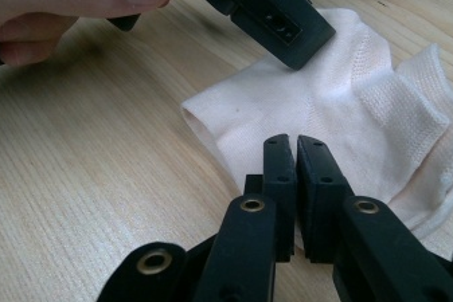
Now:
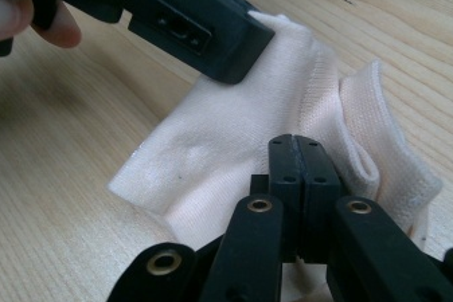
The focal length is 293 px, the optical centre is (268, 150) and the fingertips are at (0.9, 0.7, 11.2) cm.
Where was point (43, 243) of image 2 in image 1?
[87, 201]
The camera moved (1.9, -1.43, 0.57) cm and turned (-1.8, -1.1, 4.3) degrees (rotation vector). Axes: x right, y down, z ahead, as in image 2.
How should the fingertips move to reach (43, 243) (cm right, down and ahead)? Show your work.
In image 1: (87, 201)
Lens distortion: small
Corrected for the turn = (87, 201) rotated by (1.8, 1.1, -4.3) degrees = (100, 204)
Disparity in x = 100 - 43 = 57 px
Pixels from centre = 100 - 268 = -168 px
Depth = (focal length * move right - pixels from centre * move ahead) / disparity = (293 * 1.9 - (-168) * 0.57) / 57 = (556.7 - (-95.76)) / 57 = 652.46 / 57 = 11.4 cm
Right of the camera = (x - centre x) * depth / focal length = (43 - 268) * 11.4 / 293 = -8.8 cm
Down from the camera = (y - centre y) * depth / focal length = (243 - 150) * 11.4 / 293 = 3.6 cm
Offset = (right, down, depth) - fingertips = (-8.8, 3.6, 11.4) - (0.9, 0.7, 11.2) = (-9.7, 2.9, 0.2) cm
If I closed now, would that point be between the fingertips? no
